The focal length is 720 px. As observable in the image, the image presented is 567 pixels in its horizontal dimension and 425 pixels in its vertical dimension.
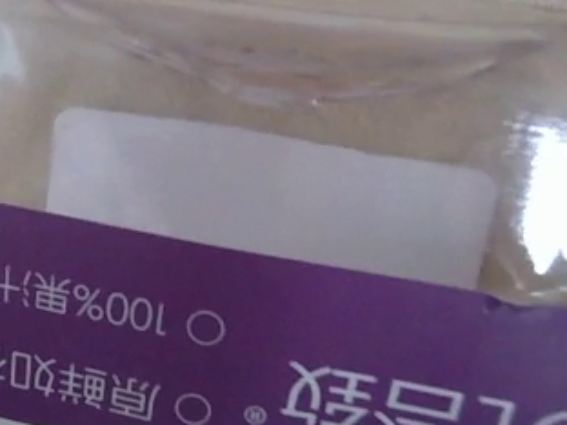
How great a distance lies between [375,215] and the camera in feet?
0.195

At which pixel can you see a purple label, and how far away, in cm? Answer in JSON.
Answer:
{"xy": [255, 385], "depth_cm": 5.8}

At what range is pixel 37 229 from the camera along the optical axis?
5.8 cm

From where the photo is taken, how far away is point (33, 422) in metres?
0.059

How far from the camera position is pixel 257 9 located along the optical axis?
0.083 metres

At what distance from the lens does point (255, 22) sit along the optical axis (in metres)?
0.082

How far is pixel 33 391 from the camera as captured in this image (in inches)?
2.32

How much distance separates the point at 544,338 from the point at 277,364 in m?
0.020

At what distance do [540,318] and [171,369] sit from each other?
2.9cm

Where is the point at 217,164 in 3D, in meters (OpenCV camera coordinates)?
(-0.006, -0.004, 0.059)

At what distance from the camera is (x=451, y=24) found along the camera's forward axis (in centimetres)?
8.3

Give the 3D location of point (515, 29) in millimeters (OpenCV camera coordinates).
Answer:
(25, -20, 83)

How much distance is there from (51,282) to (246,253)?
0.017 meters

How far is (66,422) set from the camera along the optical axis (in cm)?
5.9
